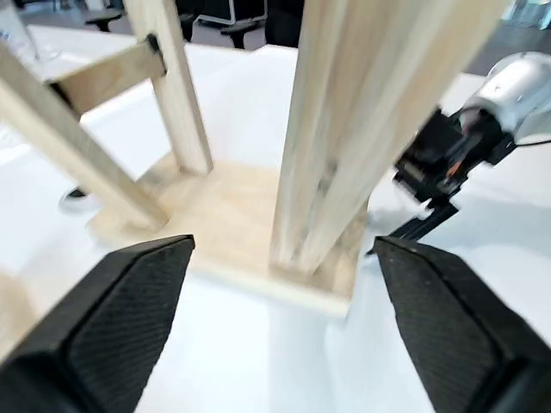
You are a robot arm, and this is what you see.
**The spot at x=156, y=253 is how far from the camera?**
~7.4cm

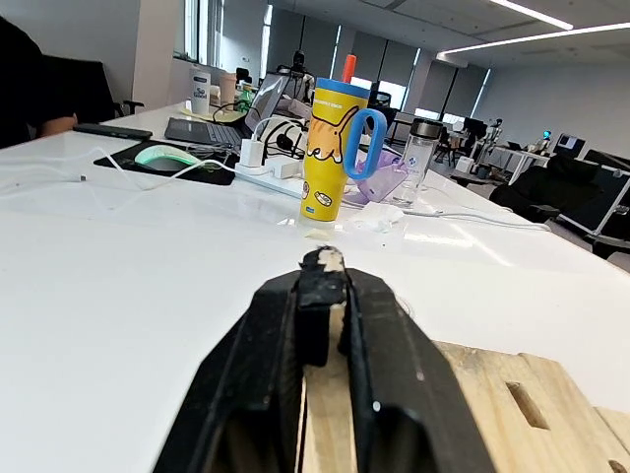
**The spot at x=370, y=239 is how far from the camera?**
~43.6cm

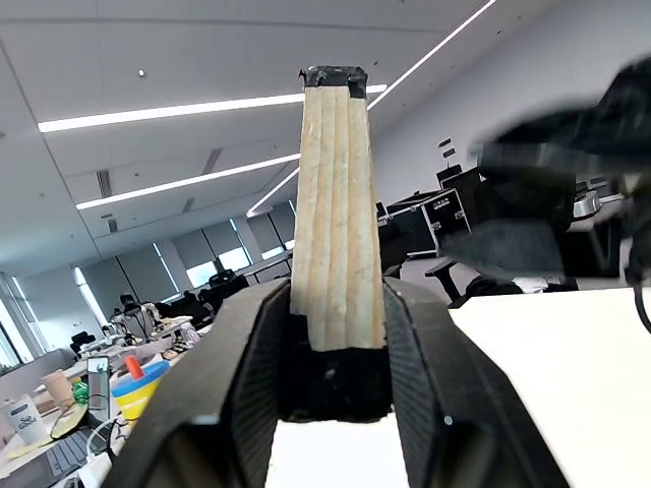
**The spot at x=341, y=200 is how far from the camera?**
~10.6cm

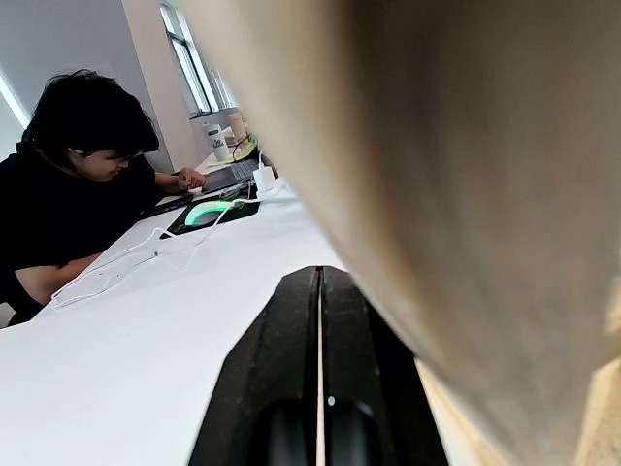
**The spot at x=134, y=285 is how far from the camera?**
~48.9cm

